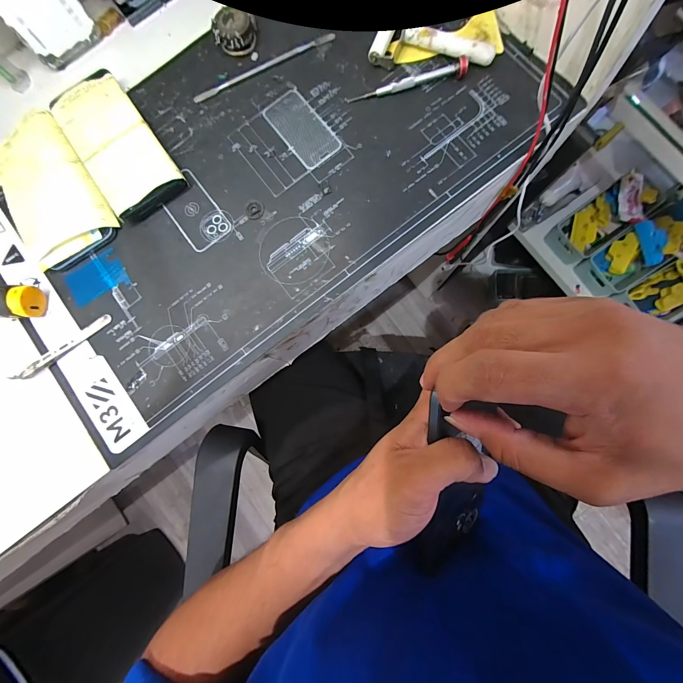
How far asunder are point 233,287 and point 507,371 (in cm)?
26.8

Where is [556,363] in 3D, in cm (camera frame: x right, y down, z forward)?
(8.4, 0.9, 12.0)

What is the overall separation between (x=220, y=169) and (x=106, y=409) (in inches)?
10.77

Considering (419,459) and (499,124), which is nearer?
(419,459)

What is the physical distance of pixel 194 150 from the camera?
33.1cm

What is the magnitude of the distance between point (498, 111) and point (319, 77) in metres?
0.190

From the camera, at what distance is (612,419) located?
0.120m

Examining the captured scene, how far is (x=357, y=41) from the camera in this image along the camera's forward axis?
330 millimetres

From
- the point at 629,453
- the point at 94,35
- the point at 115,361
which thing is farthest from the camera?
the point at 94,35

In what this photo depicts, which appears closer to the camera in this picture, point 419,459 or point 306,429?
point 419,459

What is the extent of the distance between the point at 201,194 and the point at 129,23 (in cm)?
23.1

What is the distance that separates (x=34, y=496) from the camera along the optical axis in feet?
1.288

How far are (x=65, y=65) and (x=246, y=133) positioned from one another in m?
0.235

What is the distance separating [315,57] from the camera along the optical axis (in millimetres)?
331

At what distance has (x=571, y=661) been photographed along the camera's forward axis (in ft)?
0.503

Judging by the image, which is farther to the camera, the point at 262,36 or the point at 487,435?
the point at 262,36

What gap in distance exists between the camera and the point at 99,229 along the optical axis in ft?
1.041

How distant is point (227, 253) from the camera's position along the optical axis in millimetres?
318

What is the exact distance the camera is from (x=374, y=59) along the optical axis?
1.044 feet

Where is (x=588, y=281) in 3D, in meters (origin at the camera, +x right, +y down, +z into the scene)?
(0.586, -0.142, 0.725)

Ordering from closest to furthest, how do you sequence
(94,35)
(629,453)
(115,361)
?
(629,453) < (115,361) < (94,35)

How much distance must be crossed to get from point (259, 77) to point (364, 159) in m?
0.153

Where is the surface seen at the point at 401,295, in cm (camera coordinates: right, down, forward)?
(21.1, -16.1, 107.1)
